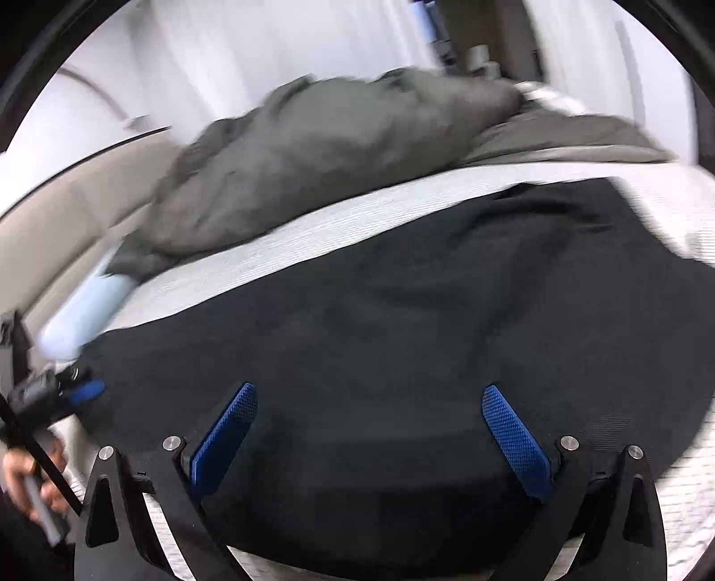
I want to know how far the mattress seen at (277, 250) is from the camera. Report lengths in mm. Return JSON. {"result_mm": 420}
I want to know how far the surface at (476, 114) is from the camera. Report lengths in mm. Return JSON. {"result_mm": 423}
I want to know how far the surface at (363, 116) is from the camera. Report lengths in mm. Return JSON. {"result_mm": 410}
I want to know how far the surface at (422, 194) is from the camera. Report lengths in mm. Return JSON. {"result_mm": 406}
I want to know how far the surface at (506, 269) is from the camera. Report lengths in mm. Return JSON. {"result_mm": 165}
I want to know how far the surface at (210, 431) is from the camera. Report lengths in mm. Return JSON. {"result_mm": 73}
